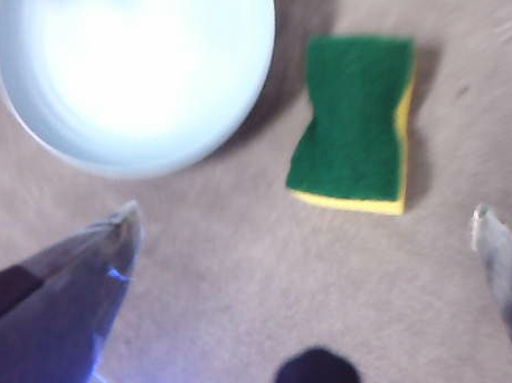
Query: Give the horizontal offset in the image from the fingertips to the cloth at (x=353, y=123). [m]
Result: 0.026 m to the right.
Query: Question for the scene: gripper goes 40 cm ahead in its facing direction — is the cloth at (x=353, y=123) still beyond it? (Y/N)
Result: N.
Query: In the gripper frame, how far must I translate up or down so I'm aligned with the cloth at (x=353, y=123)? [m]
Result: 0.032 m down.
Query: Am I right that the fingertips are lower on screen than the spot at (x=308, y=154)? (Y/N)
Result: Y.
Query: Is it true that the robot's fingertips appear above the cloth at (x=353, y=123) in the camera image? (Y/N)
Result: N.
